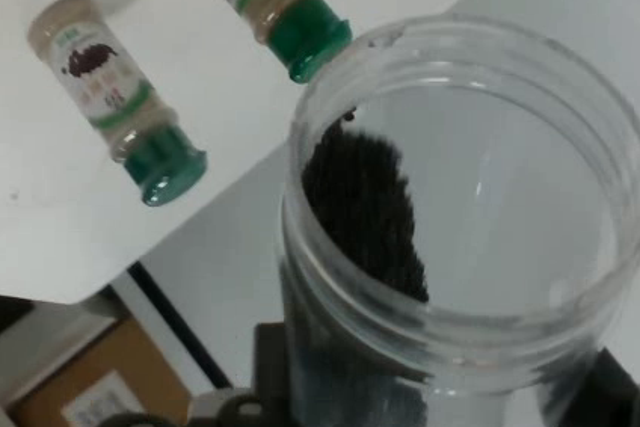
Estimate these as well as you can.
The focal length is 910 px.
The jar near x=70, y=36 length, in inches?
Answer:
Looks like 4.2 inches.
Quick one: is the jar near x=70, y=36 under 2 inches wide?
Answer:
yes
